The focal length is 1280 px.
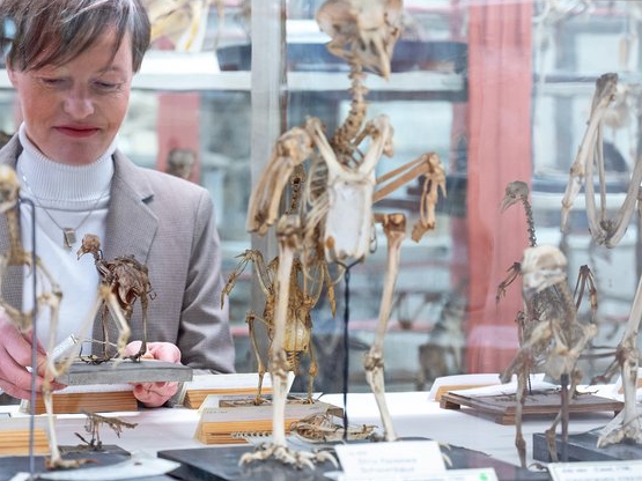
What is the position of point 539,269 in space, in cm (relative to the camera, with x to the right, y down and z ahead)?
(25, 3, 148)

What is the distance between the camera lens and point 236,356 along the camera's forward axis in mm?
2426

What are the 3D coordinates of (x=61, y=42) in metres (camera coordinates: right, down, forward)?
(-0.38, -0.29, 1.88)

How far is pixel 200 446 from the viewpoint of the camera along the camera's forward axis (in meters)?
1.57

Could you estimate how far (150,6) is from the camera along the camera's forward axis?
2.03 meters

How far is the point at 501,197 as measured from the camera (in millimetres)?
1799

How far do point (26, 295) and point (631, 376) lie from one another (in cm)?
75

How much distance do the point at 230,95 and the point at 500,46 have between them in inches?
32.5

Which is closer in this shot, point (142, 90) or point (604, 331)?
point (604, 331)

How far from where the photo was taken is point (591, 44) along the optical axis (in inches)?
69.9

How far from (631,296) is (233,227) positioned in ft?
3.31

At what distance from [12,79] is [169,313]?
1.55 feet

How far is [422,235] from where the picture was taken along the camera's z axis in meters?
1.50

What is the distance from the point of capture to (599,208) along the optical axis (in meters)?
1.72

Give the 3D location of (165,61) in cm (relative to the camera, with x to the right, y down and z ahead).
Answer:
(-31, -36, 255)

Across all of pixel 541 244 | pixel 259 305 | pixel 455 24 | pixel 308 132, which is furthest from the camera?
pixel 259 305

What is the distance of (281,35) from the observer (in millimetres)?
2128

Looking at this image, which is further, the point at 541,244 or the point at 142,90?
the point at 142,90

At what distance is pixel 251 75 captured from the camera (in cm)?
251

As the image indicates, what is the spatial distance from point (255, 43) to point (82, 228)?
553 mm

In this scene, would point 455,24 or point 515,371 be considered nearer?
point 515,371

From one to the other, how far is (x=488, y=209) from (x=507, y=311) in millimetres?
156

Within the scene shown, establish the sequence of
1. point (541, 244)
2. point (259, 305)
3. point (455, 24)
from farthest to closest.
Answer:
point (259, 305)
point (455, 24)
point (541, 244)
